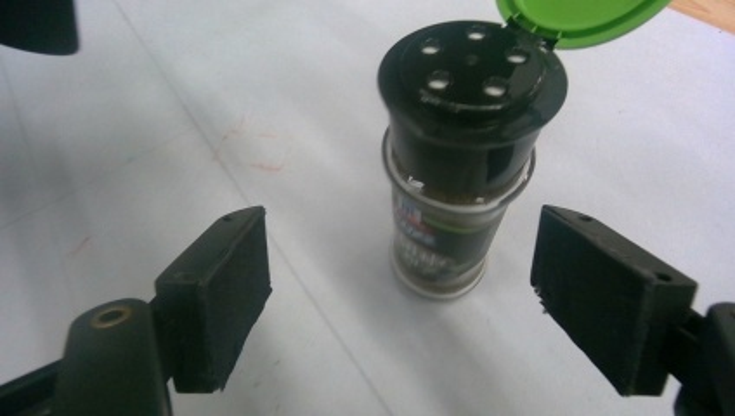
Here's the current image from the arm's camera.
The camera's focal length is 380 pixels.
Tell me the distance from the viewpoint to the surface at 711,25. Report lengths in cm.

23.6

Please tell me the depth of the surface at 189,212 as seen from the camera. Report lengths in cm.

19.6

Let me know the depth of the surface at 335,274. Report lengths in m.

0.171

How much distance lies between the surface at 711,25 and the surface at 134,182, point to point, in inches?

14.3

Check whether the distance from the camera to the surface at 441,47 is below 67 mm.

No

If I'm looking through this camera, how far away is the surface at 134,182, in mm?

210

